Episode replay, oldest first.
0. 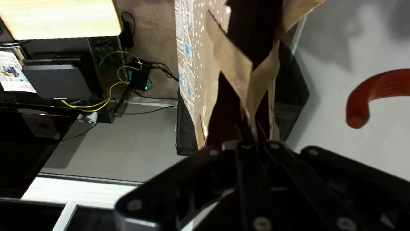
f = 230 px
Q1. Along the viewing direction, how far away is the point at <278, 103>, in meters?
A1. 1.15 meters.

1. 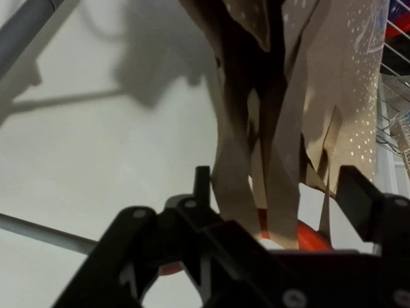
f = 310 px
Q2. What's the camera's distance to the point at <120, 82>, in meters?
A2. 0.57 meters.

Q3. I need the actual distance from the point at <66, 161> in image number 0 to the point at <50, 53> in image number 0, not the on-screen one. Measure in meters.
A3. 0.69 meters.

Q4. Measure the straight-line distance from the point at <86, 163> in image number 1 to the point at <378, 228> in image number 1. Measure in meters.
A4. 0.45 meters.

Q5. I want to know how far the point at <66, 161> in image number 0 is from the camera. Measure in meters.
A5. 1.54 meters.

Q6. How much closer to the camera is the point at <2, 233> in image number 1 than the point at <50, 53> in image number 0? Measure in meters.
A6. 0.90 meters.

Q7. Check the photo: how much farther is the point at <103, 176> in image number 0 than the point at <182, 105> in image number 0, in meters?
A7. 0.30 meters.

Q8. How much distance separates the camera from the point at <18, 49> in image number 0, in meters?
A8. 1.27 meters.

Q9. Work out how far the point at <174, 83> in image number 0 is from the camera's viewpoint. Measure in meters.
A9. 2.00 meters.

